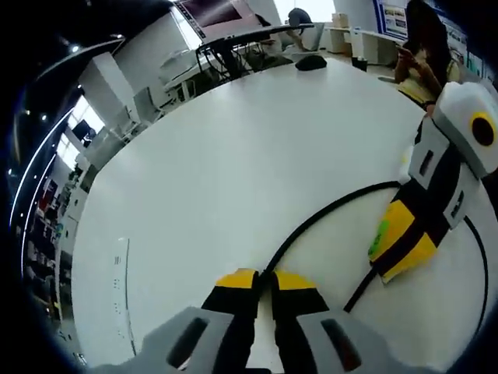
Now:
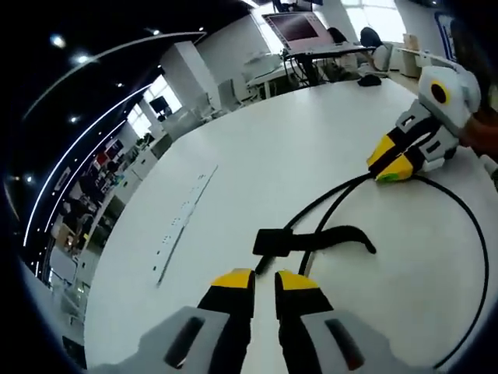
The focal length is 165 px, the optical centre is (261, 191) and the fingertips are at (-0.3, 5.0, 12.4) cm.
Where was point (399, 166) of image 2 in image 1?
[418, 252]
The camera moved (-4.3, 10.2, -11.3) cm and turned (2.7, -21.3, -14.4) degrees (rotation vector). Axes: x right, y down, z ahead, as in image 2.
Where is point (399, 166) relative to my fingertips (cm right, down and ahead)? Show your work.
In image 1: (418, 252)
Lens distortion: too large to triangulate
Depth ~ 13.6 cm
Right of the camera ~ 15.6 cm
Down from the camera ~ -2.9 cm
From the fingertips = (right, down, depth) - fingertips = (15.6, -2.9, 13.6) - (-0.3, 5.0, 12.4) = (15.9, -7.9, 1.2) cm
Between the fingers? no
